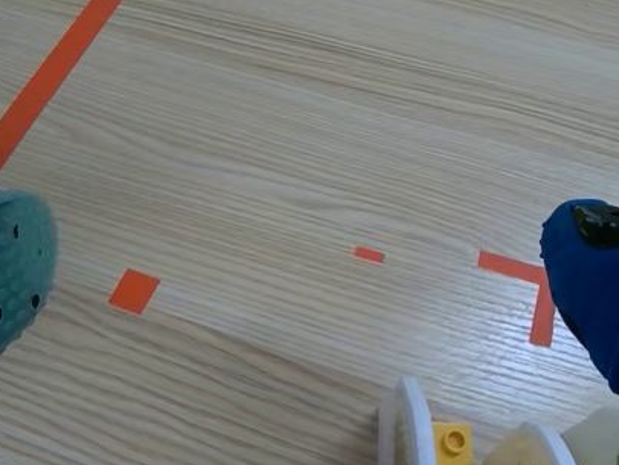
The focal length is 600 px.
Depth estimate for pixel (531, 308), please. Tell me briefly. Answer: About 29.5 cm.
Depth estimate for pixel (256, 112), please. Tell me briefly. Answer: About 35.2 cm.
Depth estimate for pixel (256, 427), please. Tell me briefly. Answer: About 27.8 cm.
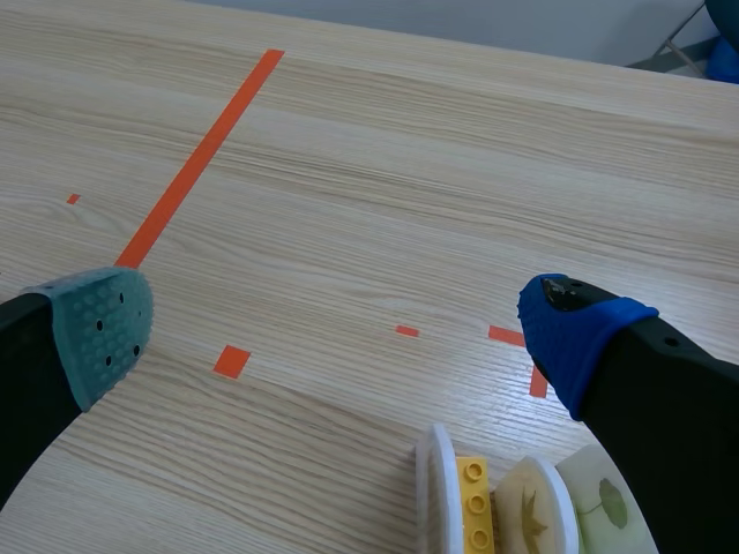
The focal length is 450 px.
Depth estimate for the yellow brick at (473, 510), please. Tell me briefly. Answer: About 23.4 cm.
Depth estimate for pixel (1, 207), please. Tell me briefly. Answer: About 37.6 cm.
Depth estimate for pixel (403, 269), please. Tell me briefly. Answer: About 33.7 cm.
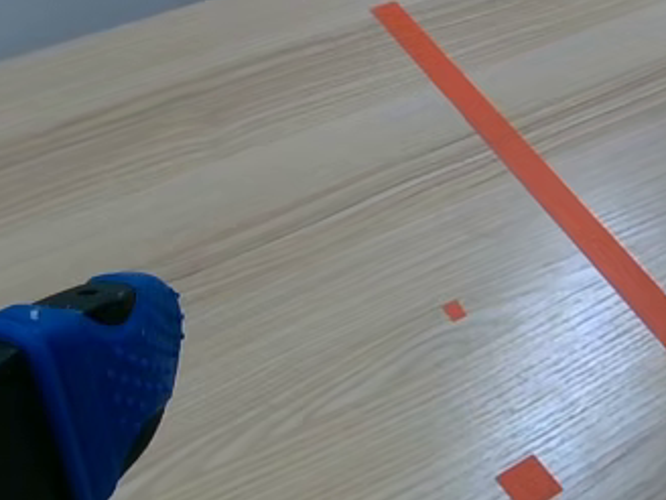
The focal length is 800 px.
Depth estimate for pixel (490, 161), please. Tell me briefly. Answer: About 43.0 cm.
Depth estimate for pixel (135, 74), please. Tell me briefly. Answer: About 49.9 cm.
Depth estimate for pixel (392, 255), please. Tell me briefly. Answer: About 39.4 cm.
